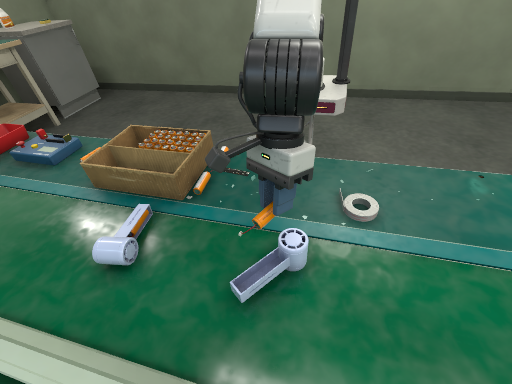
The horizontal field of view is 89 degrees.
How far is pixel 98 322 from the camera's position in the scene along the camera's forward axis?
434 mm

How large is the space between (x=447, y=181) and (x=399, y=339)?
42.7cm

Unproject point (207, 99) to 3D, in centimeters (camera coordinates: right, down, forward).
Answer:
(-58.2, -110.9, 313.2)

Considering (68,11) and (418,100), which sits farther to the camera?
(68,11)

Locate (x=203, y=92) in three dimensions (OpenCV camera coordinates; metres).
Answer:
(-0.667, -1.265, 3.320)

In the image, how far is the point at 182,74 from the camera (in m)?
3.25

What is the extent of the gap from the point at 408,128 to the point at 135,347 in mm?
2549

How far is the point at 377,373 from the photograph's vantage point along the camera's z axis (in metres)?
0.35

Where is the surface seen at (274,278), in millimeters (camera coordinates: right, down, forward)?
(33, 156, 471)

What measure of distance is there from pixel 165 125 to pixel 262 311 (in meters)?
2.59

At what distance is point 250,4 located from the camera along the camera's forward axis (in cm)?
257.8

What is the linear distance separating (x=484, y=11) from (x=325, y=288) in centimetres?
297.8

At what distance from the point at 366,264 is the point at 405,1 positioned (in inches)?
107.95

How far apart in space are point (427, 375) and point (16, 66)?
390.0 centimetres

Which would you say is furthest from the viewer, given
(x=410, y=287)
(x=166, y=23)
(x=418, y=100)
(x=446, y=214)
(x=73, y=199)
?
(x=166, y=23)

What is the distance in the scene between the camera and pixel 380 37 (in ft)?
8.10

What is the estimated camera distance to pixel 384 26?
240.8 centimetres

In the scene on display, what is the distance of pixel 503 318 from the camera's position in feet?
1.29

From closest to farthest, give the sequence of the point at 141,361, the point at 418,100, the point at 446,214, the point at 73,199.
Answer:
1. the point at 141,361
2. the point at 446,214
3. the point at 73,199
4. the point at 418,100

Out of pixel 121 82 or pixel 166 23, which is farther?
pixel 121 82

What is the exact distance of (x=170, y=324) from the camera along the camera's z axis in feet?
1.39

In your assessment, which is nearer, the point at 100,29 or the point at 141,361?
the point at 141,361

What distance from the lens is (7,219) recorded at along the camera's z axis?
0.64 metres
